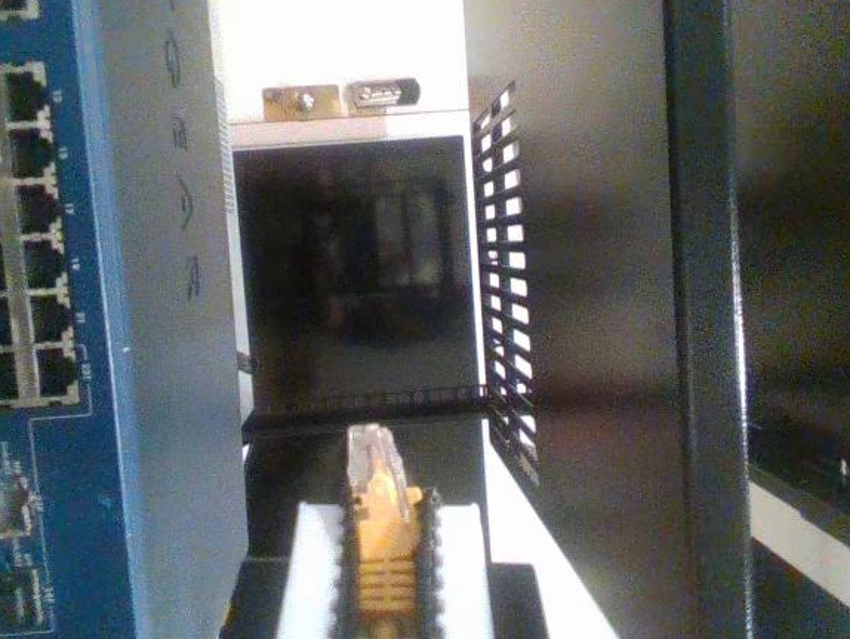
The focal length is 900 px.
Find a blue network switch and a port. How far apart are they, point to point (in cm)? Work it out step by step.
Blue network switch: at (82, 541), depth ≈ 24.6 cm
Port: at (6, 497), depth ≈ 24.3 cm
Offset across the image ≈ 2.3 cm
Depth offset = 24.6 - 24.3 = 0.3 cm
Straight-line distance = √(offset across the image² + depth offset²) = √(2.3² + 0.3²) = 2.3 cm
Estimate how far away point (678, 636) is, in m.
0.275
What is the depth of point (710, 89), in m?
0.246
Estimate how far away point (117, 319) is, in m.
0.249
